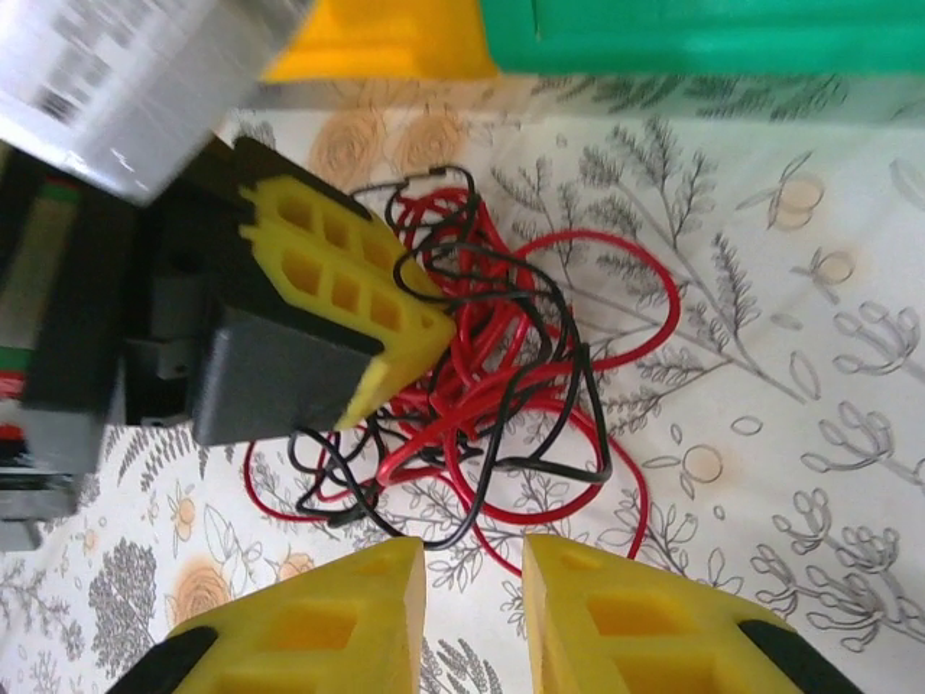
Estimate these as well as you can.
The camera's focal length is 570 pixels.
Alignment to the yellow bin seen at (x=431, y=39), two components please: lateral and vertical. Left by 10 mm, then up by 83 mm.
